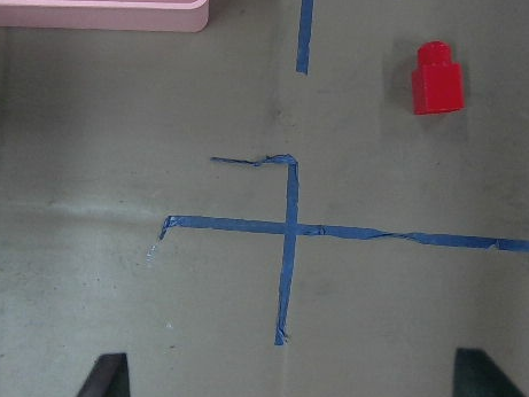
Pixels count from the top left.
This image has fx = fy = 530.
Whats the length of the red block
a: 0.5 in b: 2.3 in c: 1.1 in d: 4.8 in
b: 2.3 in
